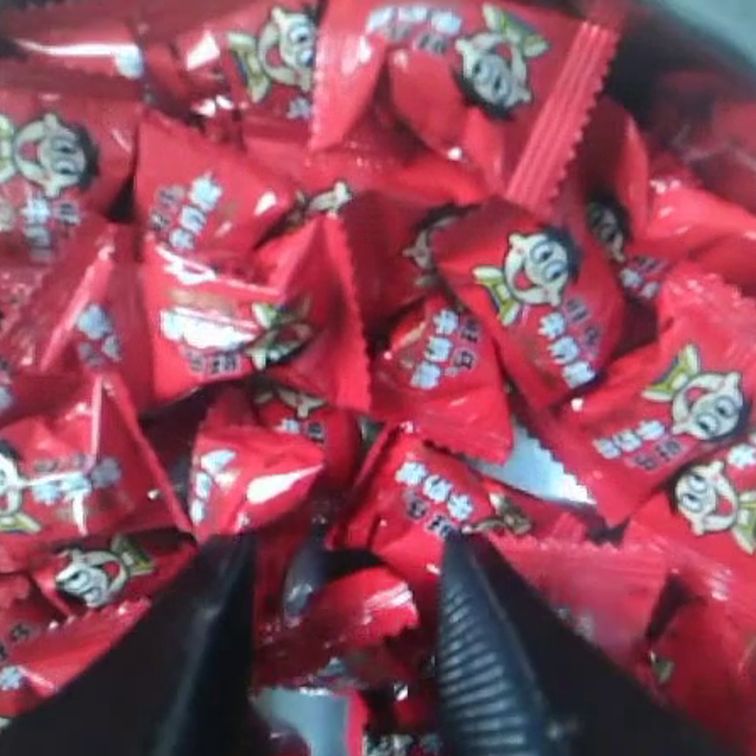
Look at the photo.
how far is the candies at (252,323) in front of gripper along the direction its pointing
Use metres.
0.016

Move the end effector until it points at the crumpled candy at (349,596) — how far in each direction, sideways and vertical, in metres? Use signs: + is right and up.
(+0.000, -0.006)

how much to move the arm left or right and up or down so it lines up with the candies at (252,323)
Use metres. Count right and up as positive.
(-0.014, +0.036)

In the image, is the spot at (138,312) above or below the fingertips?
above

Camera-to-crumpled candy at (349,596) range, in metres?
0.129

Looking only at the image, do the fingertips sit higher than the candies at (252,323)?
no

